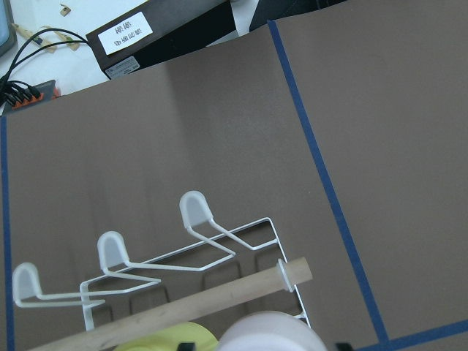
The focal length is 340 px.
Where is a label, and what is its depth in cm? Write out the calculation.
Pixel: (123, 34)
Edge pixels: (102, 46), (147, 22)
Size in the image = √((147 - 102)² + (46 - 22)²) = 51 px
Real size ≈ 8.0 cm
Depth = focal length · real size / size in the image = 340 · 8.0 / 51 = 53.3 cm
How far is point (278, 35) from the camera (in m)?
0.442
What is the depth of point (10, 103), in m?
0.568
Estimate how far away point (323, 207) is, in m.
0.374
